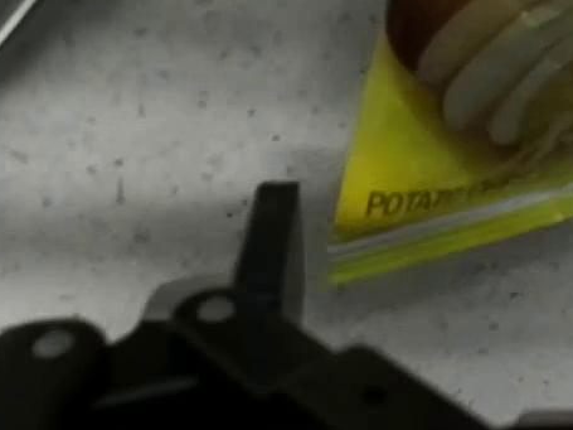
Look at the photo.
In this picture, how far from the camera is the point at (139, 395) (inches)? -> The point at (139, 395) sits about 4.3 in away.
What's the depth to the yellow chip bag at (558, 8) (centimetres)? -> Depth: 13.8 cm.
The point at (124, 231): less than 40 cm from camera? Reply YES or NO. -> YES
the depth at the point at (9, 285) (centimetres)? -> It's roughly 18.9 cm from the lens.
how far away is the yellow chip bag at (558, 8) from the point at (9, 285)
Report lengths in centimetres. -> ~11.8 cm
